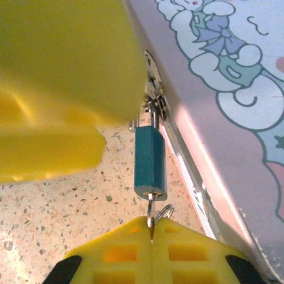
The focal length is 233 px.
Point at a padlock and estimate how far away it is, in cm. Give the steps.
Pixel: (149, 163)
Opposite edges: (135, 152), (165, 152)
Apparent span = 165 - 135 = 30 px
Actual span ~ 1.2 cm
Depth = focal length * actual span / apparent span = 233 * 1.2 / 30 = 9.3 cm
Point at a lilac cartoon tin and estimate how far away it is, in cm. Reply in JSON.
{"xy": [266, 118], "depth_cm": 6.9}
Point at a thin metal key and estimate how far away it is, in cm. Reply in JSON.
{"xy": [151, 212], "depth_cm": 9.0}
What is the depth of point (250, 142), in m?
0.066
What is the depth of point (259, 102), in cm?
7.2
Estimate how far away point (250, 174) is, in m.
0.062
